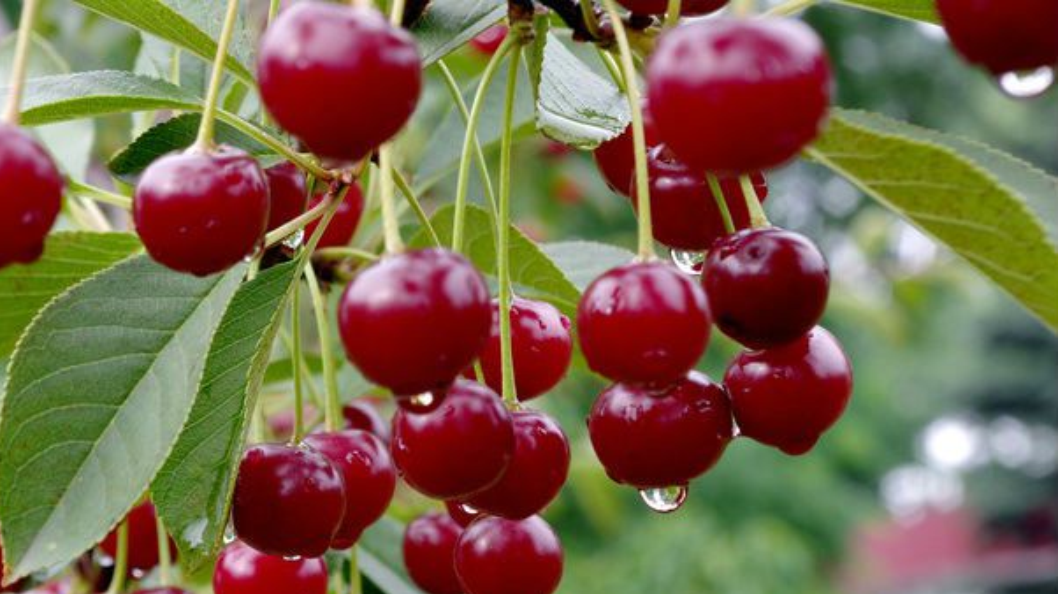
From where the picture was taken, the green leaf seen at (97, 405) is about 27.8 centimeters away.
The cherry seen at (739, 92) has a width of 1.9 centimeters.
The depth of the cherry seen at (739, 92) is 21.7 centimeters.
